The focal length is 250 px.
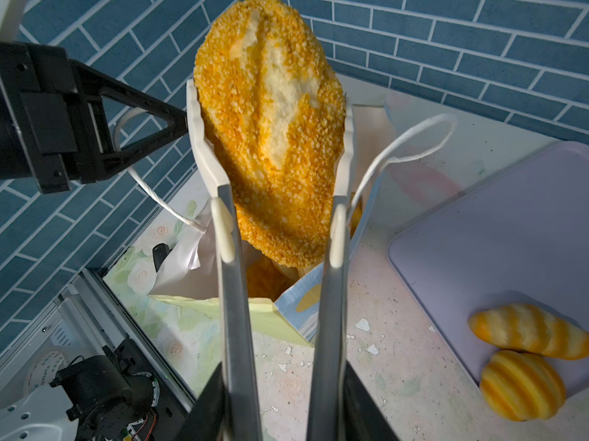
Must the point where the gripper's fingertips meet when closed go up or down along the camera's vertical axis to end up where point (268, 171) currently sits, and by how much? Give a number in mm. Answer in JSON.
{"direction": "up", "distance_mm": 79}

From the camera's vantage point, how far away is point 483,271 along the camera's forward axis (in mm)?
401

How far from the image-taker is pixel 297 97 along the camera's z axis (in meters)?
0.129

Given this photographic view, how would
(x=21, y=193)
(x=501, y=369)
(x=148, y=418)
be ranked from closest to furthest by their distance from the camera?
(x=501, y=369)
(x=148, y=418)
(x=21, y=193)

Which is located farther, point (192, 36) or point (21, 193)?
point (192, 36)

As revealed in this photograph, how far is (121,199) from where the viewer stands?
0.535m

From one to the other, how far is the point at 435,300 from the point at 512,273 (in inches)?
4.69

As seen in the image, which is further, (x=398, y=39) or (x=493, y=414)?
(x=398, y=39)

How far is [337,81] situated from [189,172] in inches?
22.80

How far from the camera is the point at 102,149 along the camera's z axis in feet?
0.495

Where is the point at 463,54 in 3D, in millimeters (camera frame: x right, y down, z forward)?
(304, -280, 479)

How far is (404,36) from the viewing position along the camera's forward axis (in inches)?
20.23

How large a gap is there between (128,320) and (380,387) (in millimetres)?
472

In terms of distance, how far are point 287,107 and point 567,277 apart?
0.488 m

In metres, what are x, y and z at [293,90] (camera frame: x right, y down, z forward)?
(-0.001, -0.061, 0.129)

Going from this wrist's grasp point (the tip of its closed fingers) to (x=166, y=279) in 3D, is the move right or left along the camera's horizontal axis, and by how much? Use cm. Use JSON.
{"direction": "left", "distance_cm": 10.7}

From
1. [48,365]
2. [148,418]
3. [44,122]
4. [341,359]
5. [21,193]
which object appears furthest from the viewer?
[48,365]

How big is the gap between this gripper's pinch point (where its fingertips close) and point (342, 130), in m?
0.119

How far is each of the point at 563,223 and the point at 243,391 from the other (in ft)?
1.819

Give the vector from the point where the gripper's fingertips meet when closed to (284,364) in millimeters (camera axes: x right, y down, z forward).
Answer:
(-10, 162, 299)

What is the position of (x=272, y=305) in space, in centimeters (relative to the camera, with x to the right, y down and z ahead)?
(-1.6, 5.7, 17.4)

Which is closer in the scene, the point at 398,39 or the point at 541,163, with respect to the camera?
the point at 541,163

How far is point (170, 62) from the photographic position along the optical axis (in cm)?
50.3

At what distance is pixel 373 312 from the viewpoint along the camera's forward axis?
0.403 meters

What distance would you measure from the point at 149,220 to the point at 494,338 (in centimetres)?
70.0

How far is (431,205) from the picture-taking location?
1.523ft

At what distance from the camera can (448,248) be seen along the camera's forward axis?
0.424m
